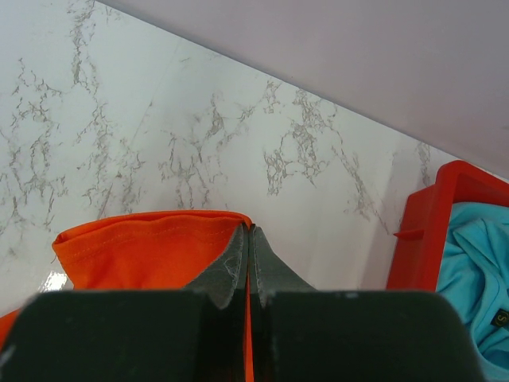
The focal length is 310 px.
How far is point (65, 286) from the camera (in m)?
0.266
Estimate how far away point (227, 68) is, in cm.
35.4
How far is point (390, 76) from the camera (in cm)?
31.5
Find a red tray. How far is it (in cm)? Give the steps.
Position in the image: (462, 182)
Endpoints: (387, 283), (484, 172)
Apparent size = √((484 - 387)² + (283 - 172)²) = 147 px
True size ≈ 14.6 cm
Depth = focal length · true size / apparent size = 310 · 14.6 / 147 = 30.8 cm
